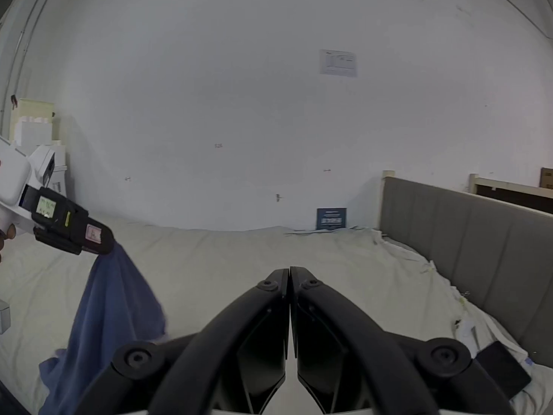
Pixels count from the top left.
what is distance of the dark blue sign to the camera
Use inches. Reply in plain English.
The camera is separated from the dark blue sign by 48.1 inches.
